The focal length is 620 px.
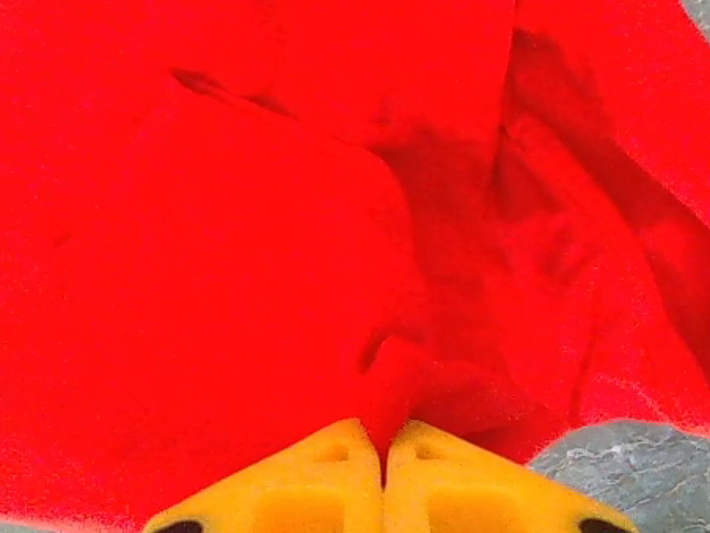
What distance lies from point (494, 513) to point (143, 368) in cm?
12.7

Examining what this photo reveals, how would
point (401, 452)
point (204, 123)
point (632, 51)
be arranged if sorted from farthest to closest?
1. point (204, 123)
2. point (632, 51)
3. point (401, 452)

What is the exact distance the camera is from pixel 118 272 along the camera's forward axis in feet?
0.579

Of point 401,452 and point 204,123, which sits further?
point 204,123

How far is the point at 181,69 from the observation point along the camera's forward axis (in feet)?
0.553

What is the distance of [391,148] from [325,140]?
0.73 inches

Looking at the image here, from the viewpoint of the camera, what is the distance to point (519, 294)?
0.563ft

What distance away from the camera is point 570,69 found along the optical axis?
0.149 m

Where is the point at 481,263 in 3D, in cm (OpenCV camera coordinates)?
(3.6, -0.1, 17.3)

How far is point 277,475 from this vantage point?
76mm

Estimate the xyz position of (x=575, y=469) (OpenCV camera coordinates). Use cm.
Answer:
(7.3, 6.6, 20.3)

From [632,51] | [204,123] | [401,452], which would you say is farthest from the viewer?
[204,123]

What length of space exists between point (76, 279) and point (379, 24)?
0.111 meters

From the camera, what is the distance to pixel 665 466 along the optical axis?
0.196 m

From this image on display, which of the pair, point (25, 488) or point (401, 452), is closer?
point (401, 452)

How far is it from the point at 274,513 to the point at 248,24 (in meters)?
0.132

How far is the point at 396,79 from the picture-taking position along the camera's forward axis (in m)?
0.160

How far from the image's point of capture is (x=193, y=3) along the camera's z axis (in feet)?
0.532

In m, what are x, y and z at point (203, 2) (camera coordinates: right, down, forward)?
(-0.041, -0.071, 0.162)

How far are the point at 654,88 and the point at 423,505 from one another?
12.4 centimetres

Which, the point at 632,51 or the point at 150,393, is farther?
the point at 150,393

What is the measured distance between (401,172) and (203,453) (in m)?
0.094

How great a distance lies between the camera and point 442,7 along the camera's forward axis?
0.491ft
